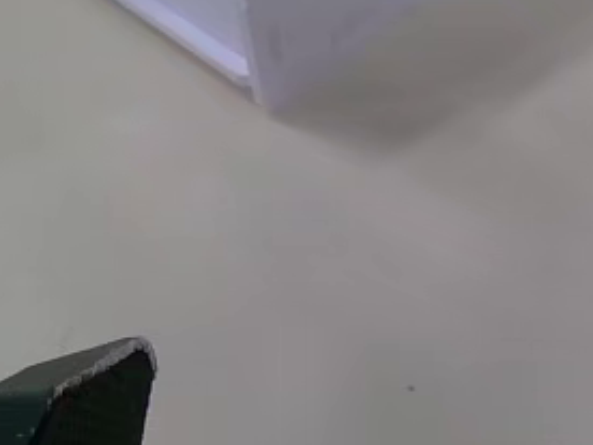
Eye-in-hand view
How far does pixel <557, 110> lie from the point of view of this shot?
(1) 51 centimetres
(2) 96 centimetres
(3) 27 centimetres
3
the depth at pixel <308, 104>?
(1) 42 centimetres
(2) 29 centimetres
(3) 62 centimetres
2
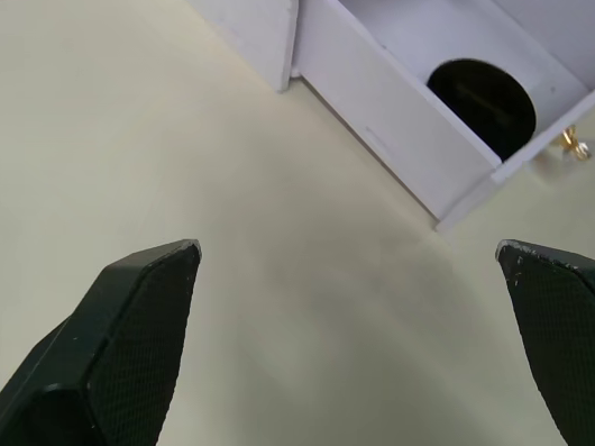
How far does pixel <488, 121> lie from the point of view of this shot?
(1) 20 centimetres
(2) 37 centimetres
1
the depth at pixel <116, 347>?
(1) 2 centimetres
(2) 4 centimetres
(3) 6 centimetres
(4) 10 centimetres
3
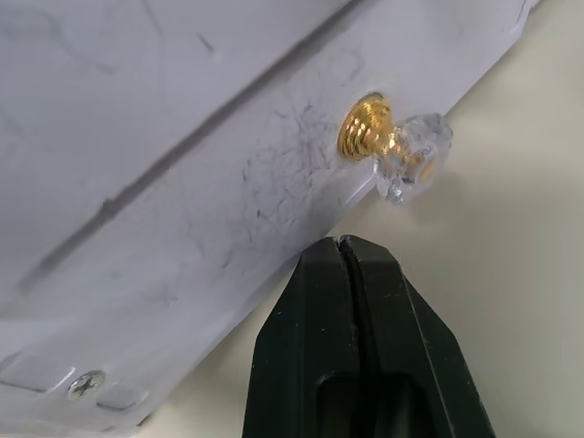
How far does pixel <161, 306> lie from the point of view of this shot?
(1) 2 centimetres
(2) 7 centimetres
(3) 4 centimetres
2
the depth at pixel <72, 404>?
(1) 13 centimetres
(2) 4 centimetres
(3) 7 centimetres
3
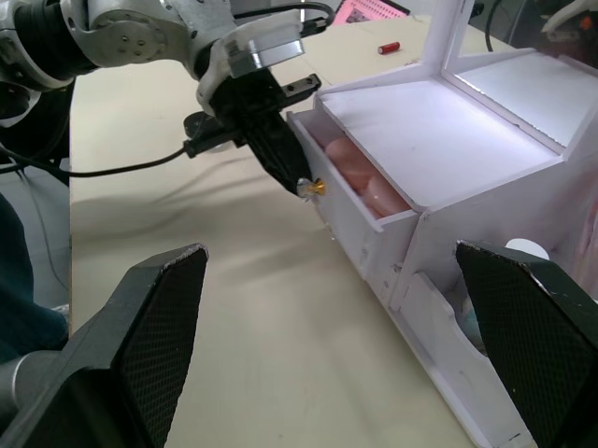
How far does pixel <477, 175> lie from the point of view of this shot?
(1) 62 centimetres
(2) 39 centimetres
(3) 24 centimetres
3
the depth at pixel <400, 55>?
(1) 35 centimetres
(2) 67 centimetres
2
